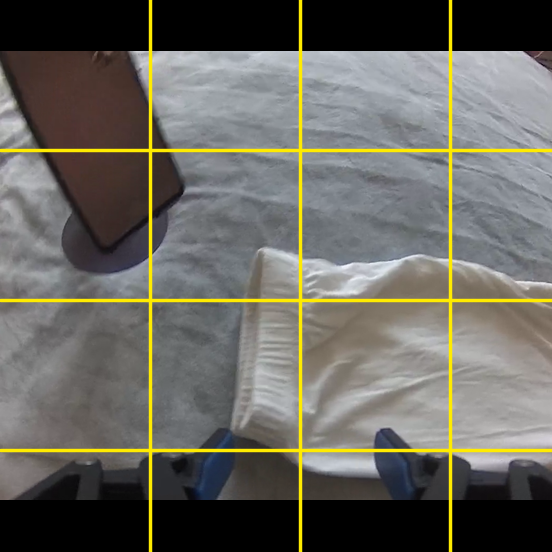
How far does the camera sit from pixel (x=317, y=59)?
502 millimeters

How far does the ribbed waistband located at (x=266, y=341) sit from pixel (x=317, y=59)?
455 millimeters

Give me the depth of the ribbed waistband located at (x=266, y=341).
213 millimeters

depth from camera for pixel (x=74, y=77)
182 millimeters

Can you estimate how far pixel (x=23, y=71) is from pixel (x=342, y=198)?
256 millimeters

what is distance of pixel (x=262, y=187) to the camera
322 millimeters

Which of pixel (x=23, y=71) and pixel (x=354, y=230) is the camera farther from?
pixel (x=354, y=230)

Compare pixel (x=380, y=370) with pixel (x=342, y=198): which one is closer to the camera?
pixel (x=380, y=370)

